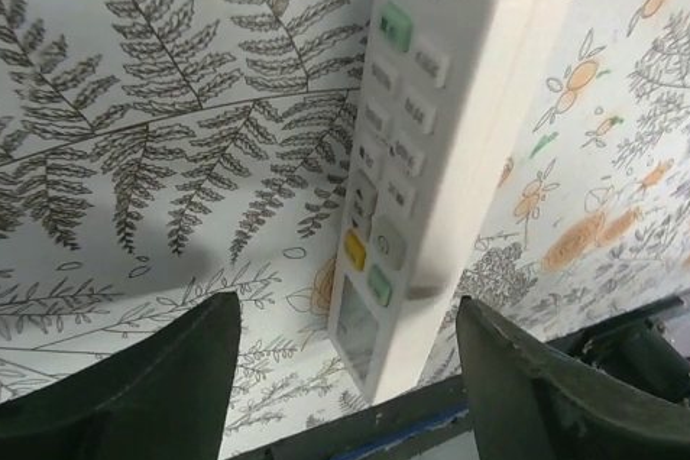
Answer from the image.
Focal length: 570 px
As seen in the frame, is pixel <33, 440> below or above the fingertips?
Pixel <33, 440> appears below the fingertips in the frame.
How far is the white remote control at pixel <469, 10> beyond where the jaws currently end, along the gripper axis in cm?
0.8 cm along the approach axis.
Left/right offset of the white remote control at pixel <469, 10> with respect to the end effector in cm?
About 2.1 cm right.
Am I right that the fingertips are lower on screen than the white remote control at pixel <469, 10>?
Yes.
